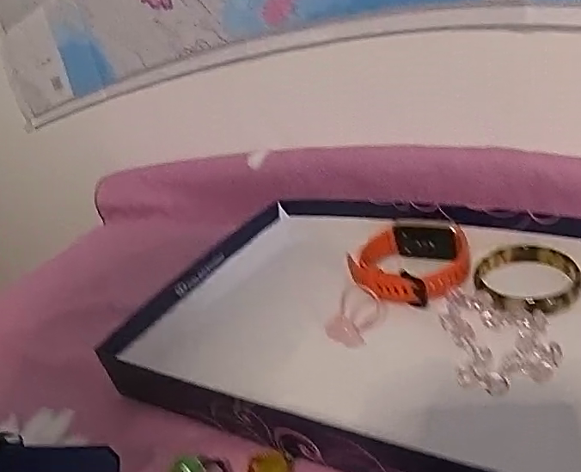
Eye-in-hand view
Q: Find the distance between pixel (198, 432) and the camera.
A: roughly 24.3 cm
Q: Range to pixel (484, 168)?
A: roughly 36.6 cm
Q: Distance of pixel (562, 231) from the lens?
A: roughly 28.0 cm
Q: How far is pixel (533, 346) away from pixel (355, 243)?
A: roughly 15.7 cm
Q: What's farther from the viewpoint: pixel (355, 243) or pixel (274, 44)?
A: pixel (274, 44)
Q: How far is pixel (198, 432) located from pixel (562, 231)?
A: roughly 23.0 cm
